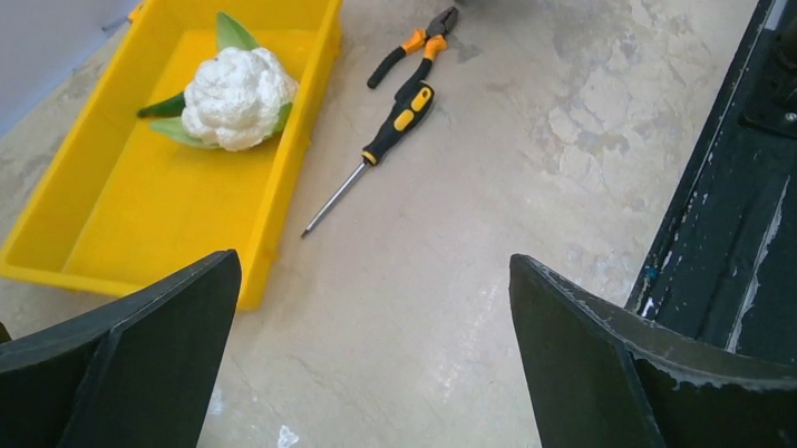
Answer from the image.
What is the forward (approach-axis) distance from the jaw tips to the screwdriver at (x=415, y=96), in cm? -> 31.4
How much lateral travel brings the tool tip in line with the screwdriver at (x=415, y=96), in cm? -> right by 2.6
